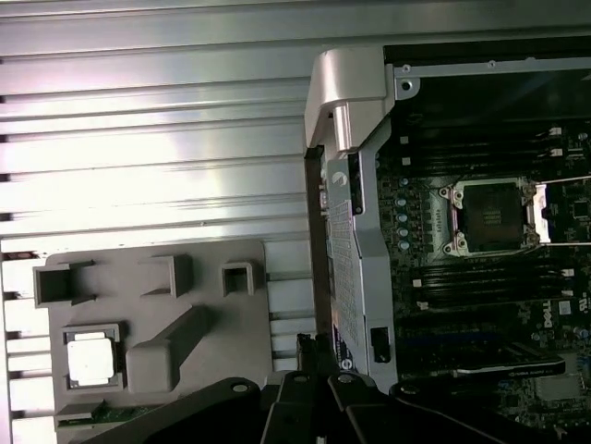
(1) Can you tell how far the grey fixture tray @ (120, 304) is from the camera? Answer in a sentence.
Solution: The grey fixture tray @ (120, 304) lies at roughly 0.361 metres from the camera.
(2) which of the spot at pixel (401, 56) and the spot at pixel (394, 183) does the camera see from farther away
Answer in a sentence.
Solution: Between the spot at pixel (401, 56) and the spot at pixel (394, 183), the more distant from the lens is the spot at pixel (394, 183).
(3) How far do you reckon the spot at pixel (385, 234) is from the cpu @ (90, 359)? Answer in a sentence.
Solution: As the crow flies, the spot at pixel (385, 234) to the cpu @ (90, 359) is 0.307 metres.
